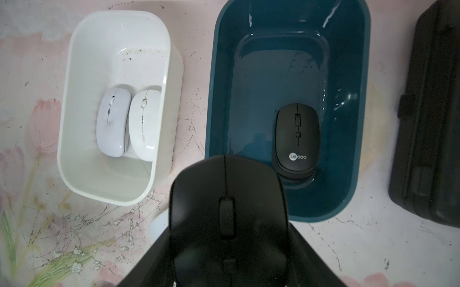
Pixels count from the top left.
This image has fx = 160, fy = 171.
The width across the black mouse seen at (296,142) works out to 5.6 centimeters.
Of the slim white mouse seen at (112,138) and the black case seen at (414,162), the one in front from the camera's view is the black case.
